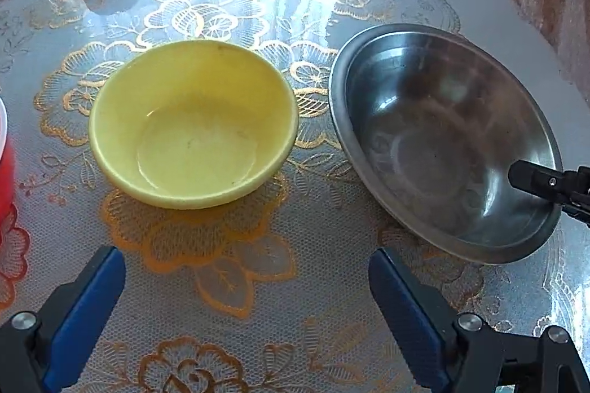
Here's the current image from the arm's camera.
Where would the yellow bowl at (x=191, y=126) land, top or bottom, once the image is given a quarter-turn clockwise? Return JSON.
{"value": "top"}
To tow the yellow bowl at (x=191, y=126) toward the nearer side edge of the picture, do you pull it left? Return JSON.
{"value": "yes"}
